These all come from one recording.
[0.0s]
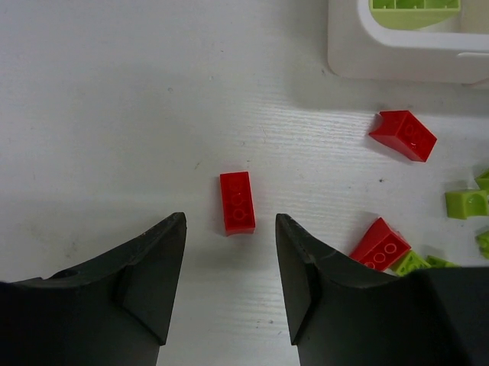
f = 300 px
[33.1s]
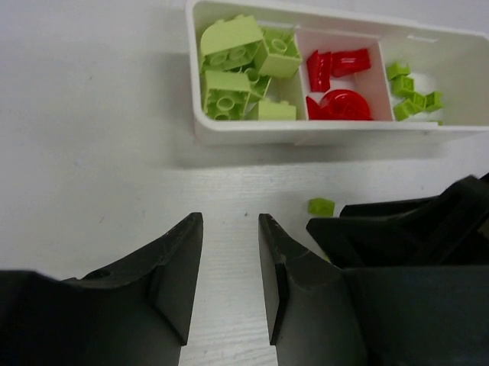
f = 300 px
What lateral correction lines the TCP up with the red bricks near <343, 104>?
9.4 centimetres right.
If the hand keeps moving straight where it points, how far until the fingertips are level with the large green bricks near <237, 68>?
Approx. 14.3 centimetres.
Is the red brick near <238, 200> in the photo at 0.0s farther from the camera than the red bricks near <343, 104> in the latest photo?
No.
